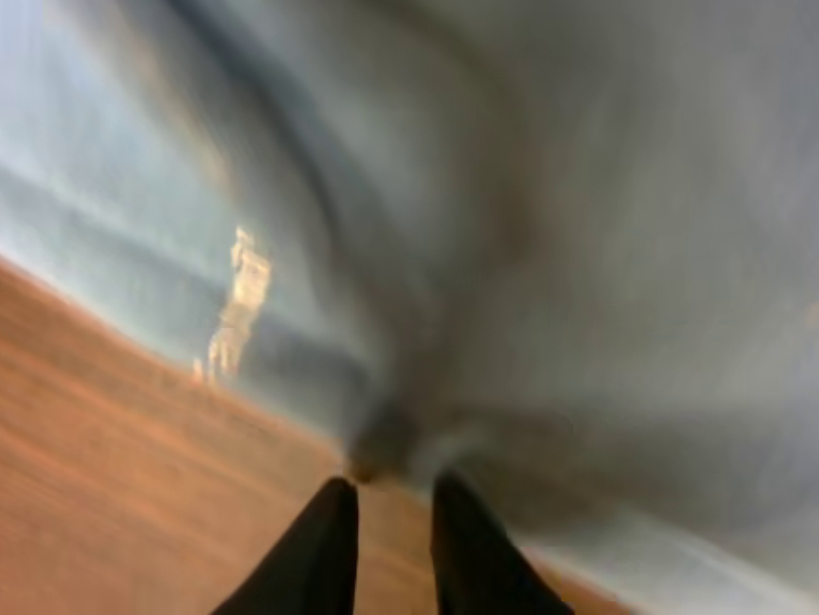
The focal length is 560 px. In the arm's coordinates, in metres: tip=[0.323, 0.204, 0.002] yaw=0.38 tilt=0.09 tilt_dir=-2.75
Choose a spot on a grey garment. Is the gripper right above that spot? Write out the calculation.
Grey garment: pixel (683, 361)
Spot straight below the gripper: (395, 480)
Gap right in the image ≈ 0.045 m
Gap up in the image ≈ 0.028 m
Image right, in the arm's axes = (cos(yaw), sin(yaw)) = (cos(0.38), sin(0.38)) = (0.929, 0.371)
Image up, in the arm's axes = (-sin(yaw), cos(yaw)) = (-0.371, 0.929)
Move = gap right · image right + gap up · image up = 0.045 · (0.929, 0.371) + 0.028 · (-0.371, 0.929) = (0.031, 0.043) m
Goal = tip + move = (0.323, 0.204) + (0.031, 0.043) = (0.354, 0.247) m
Length of the move = √(0.031² + 0.043²) = 0.053 m
Lined up (within 0.02 m)? 0.053 ≥ 0.02, so no
